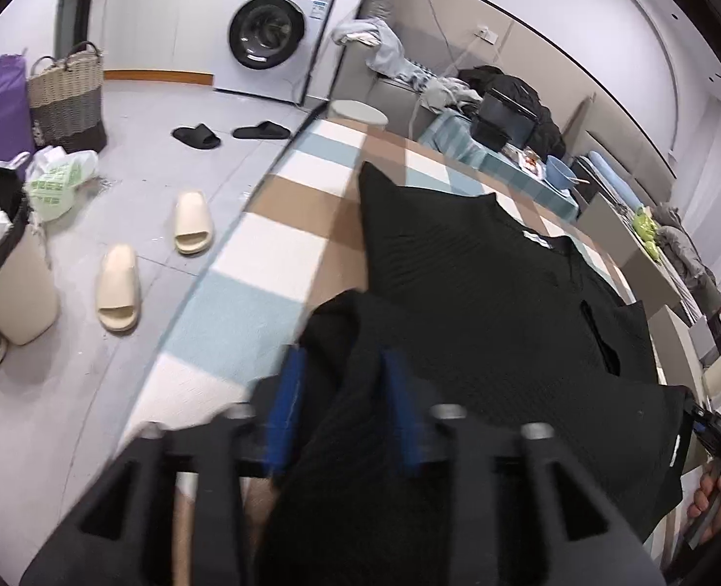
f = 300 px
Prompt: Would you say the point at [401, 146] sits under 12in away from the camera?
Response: no

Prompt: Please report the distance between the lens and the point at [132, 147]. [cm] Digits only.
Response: 95.4

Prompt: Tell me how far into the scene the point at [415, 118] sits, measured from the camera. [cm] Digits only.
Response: 146.9

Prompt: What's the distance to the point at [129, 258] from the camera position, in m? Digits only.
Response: 0.630

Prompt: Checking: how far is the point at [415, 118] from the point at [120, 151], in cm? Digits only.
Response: 154.6

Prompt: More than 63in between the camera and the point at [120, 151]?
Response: no

